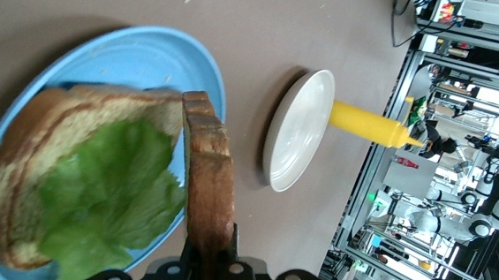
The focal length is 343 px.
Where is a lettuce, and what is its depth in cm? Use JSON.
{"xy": [108, 197], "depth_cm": 21.6}
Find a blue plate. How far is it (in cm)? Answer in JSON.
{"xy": [139, 47], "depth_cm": 23.3}
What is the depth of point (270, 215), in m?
0.63
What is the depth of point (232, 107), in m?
0.39
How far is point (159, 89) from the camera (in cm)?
27.1
